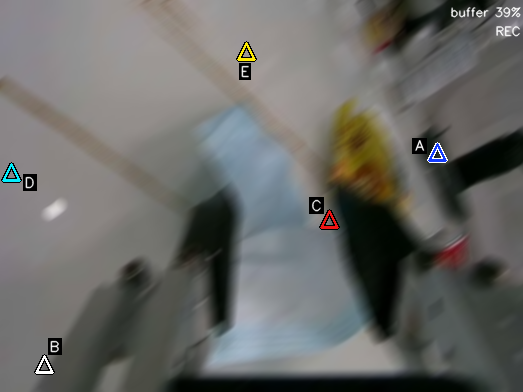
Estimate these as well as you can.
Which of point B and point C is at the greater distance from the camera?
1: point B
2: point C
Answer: 2
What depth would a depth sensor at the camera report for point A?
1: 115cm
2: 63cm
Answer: 2
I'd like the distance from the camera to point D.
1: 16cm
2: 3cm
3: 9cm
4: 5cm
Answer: 3
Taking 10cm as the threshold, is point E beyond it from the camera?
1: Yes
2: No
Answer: 1
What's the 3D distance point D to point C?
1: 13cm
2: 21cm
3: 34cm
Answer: 2
